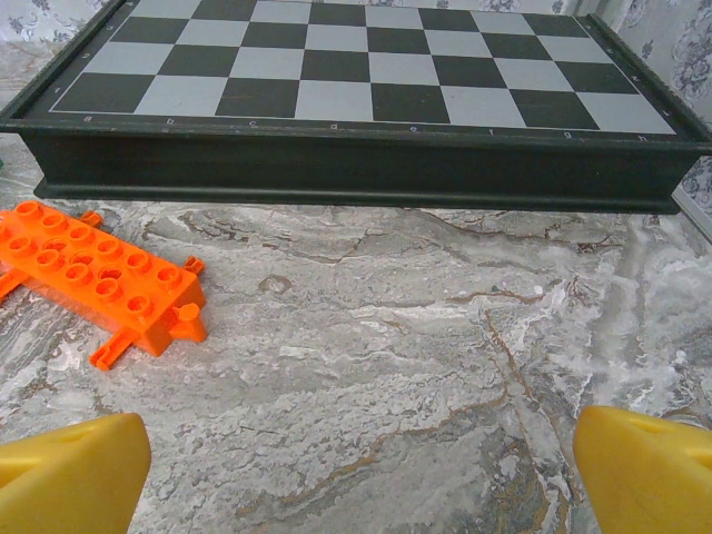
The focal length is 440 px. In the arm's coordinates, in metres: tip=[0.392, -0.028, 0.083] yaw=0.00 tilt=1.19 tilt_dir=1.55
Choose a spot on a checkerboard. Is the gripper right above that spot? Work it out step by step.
Checkerboard: at (367, 67)
Spot straight below the gripper: (353, 512)
Gap right in the picture: about 0.008 m
Gap up in the picture: about 0.225 m
Picture right, in the arm's axes = (cos(yaw), sin(yaw)) = (cos(0.00), sin(0.00)) = (1.000, 0.000)
Picture up, in the arm's axes = (-sin(yaw), cos(yaw)) = (0.000, 1.000)
Move = gap right * picture right + gap up * picture up = 0.008 * (1.000, 0.000) + 0.225 * (0.000, 1.000) = (0.008, 0.225) m
Target = tip + move = (0.392, -0.028) + (0.008, 0.225) = (0.400, 0.197) m
Length of the move = sqrt(0.008^2 + 0.225^2) = 0.225 m
Lined up (within 0.02 m)? 0.225 >= 0.02, so no
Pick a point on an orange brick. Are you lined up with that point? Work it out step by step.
Orange brick: at (100, 278)
Spot straight below the gripper: (353, 512)
Gap right in the picture: about -0.103 m
Gap up in the picture: about 0.080 m
Picture right, in the arm's axes = (cos(yaw), sin(yaw)) = (cos(0.00), sin(0.00)) = (1.000, 0.000)
Picture up, in the arm's axes = (-sin(yaw), cos(yaw)) = (0.000, 1.000)
Move = gap right * picture right + gap up * picture up = -0.103 * (1.000, 0.000) + 0.080 * (0.000, 1.000) = (-0.103, 0.080) m
Target = tip + move = (0.392, -0.028) + (-0.103, 0.080) = (0.289, 0.052) m
Length of the move = sqrt((-0.103)^2 + 0.080^2) = 0.130 m
Lined up (within 0.02 m)? 0.130 >= 0.02, so no
